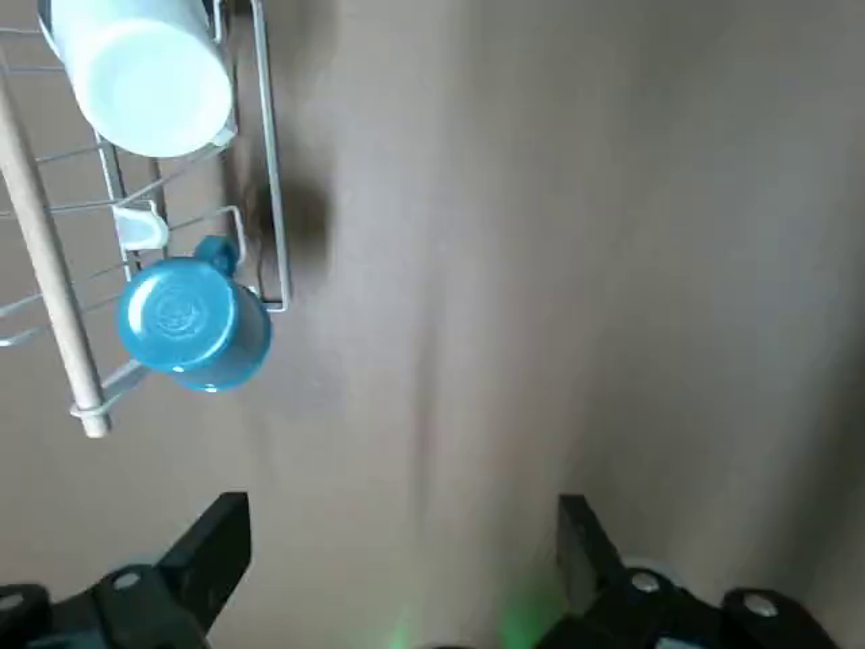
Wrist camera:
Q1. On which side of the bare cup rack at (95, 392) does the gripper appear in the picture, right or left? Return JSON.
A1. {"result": "right"}

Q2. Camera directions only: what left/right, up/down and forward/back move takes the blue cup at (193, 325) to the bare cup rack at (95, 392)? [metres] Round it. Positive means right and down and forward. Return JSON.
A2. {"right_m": -0.06, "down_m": 0.04, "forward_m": 0.00}

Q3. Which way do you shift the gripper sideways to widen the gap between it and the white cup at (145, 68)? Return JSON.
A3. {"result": "right"}

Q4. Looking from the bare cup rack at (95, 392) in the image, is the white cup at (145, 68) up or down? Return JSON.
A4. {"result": "up"}

